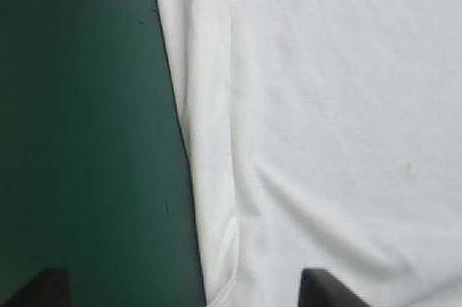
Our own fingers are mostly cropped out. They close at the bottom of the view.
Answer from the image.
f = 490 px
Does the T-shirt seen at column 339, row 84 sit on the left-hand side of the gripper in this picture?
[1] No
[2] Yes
[1]
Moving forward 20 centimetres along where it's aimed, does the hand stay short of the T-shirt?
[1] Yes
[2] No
[1]
